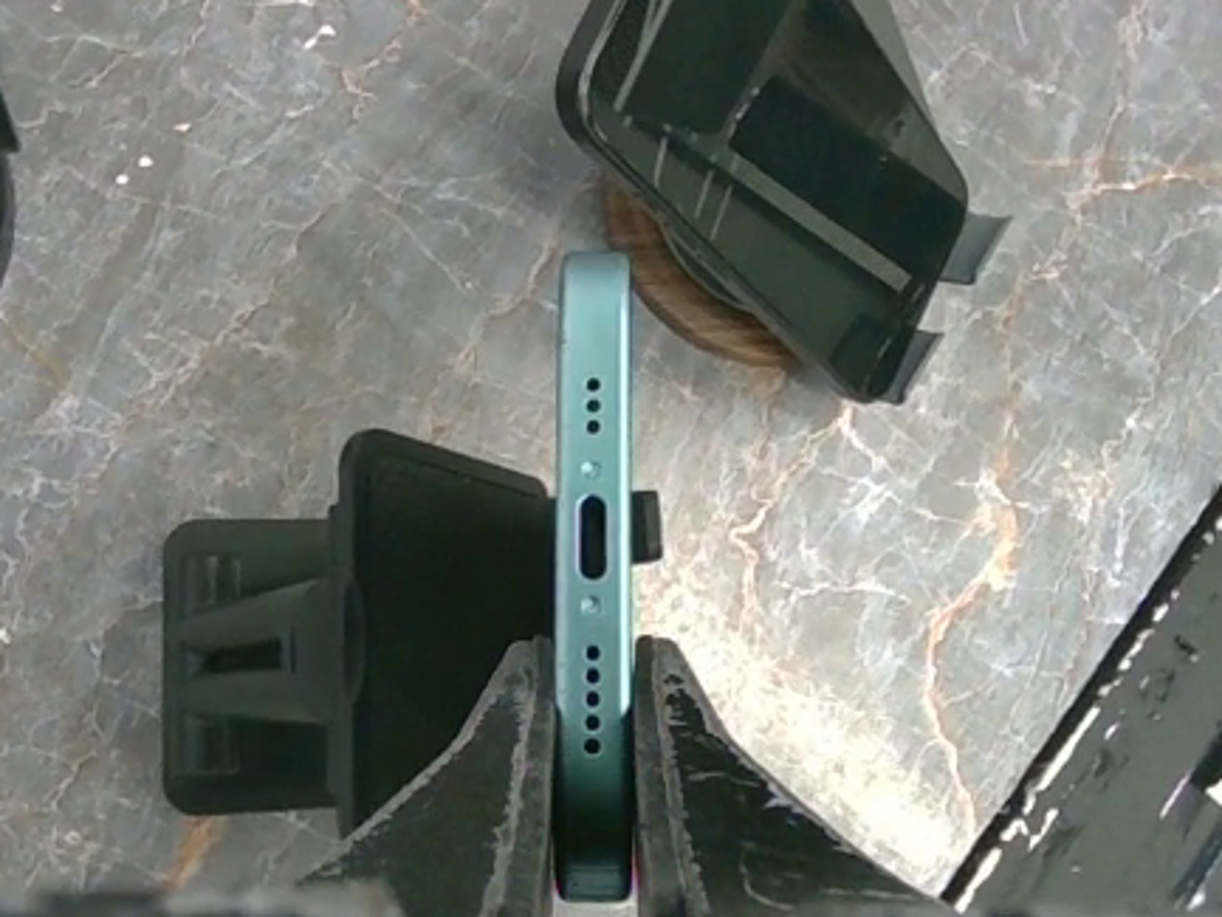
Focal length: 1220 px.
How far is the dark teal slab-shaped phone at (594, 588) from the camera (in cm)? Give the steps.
Physical span ≈ 6.4 cm
Endpoints: (594, 255), (594, 901)
Span in pixels = 901 - 255 = 646 px
Distance = focal length · physical span / span in pixels = 1220 · 6.4 / 646 = 12.1 cm
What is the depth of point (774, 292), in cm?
28.9
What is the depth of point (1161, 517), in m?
0.385
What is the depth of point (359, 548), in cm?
18.8
